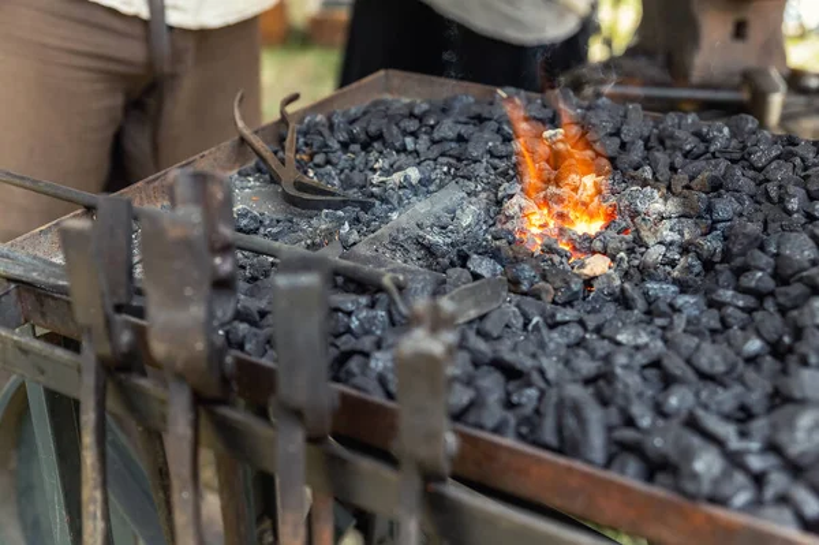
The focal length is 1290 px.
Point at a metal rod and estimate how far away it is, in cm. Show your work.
Pixel: (673, 93)
Opposite edges: (599, 90), (747, 99)
Span in the image = sqrt((747 - 599)^2 + (99 - 90)^2) = 148 px
Real span: about 23.0 cm
Depth = focal length * real span / span in the image = 1290 * 23.0 / 148 = 200.5 cm
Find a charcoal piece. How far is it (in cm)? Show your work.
Pixel: (583, 425)
Opposite edges: (569, 384), (595, 465)
Span in the image = sqrt((595 - 569)^2 + (465 - 384)^2) = 85 px
Real span: about 7.6 cm
Depth = focal length * real span / span in the image = 1290 * 7.6 / 85 = 115.3 cm
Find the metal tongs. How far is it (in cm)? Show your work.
Pixel: (288, 170)
Opposite edges: (234, 100), (365, 209)
Span in the image = sqrt((365 - 234)^2 + (209 - 100)^2) = 170 px
Real span: about 20.7 cm
Depth = focal length * real span / span in the image = 1290 * 20.7 / 170 = 157.1 cm
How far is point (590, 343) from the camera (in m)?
1.26
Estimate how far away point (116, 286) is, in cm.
121.3
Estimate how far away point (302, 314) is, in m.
1.11
